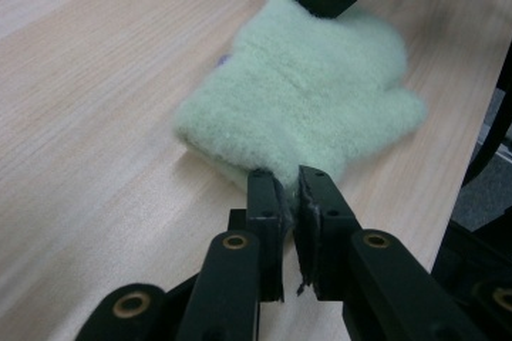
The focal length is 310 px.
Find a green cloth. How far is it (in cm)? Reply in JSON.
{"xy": [305, 103], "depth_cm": 10.4}
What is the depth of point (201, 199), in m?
0.111
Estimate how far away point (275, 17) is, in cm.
12.3
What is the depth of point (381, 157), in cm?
13.5
